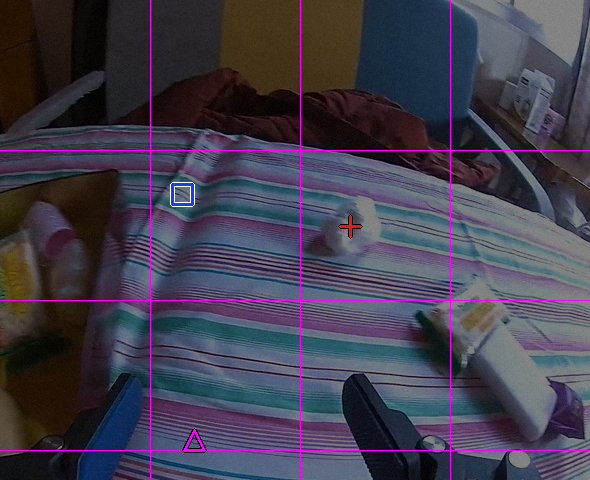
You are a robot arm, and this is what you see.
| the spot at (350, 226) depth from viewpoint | 11.0 inches. |
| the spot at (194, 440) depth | 6.1 inches. |
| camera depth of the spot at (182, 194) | 12.9 inches. |
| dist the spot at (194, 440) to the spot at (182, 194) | 9.7 inches. |
